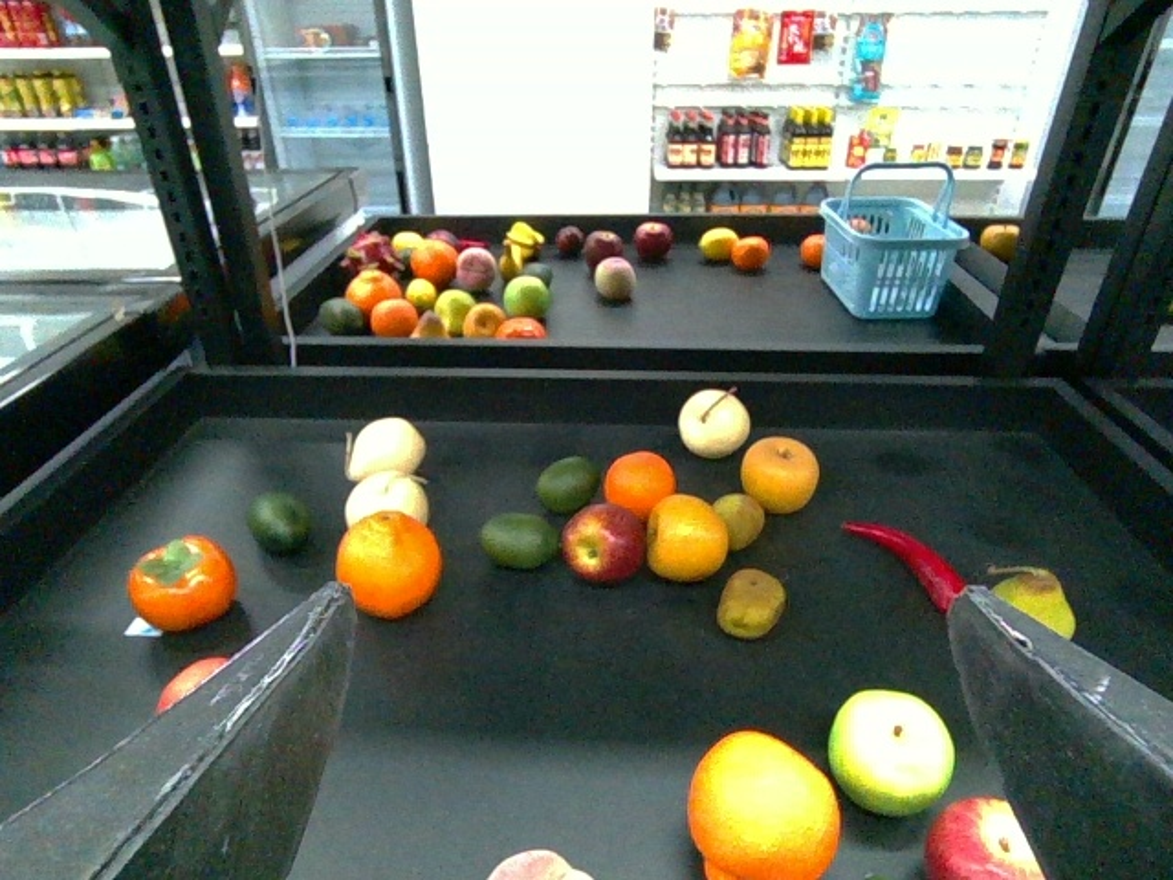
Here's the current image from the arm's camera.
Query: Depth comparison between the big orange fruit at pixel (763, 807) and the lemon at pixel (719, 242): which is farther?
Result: The lemon.
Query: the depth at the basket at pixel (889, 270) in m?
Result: 1.422m.
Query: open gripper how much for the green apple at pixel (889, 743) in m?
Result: 0.085m.
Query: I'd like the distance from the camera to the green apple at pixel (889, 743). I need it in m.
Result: 0.514m.
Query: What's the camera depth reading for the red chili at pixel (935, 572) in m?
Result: 0.733m.
